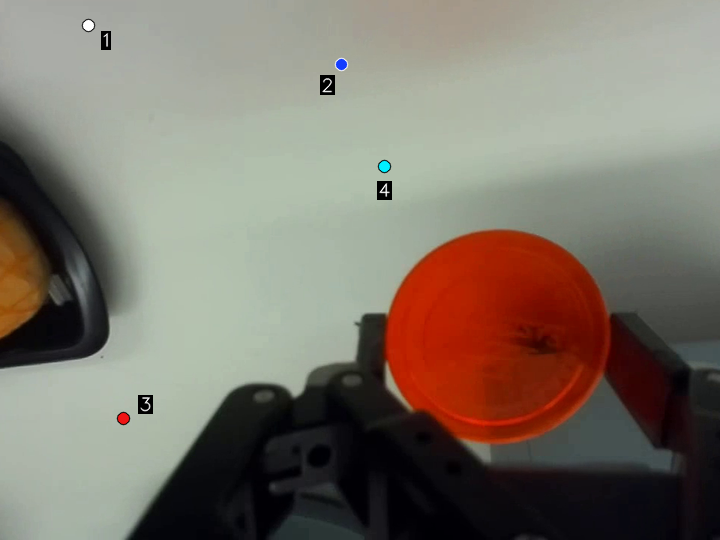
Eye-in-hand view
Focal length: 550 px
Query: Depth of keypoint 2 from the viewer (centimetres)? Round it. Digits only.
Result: 27
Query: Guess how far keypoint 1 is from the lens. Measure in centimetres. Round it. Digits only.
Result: 28
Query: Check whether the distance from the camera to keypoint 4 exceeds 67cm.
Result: No.
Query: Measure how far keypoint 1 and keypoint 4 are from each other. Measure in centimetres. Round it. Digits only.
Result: 16
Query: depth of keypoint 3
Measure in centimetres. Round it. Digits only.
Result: 43
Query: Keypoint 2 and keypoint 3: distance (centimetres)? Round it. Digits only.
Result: 32
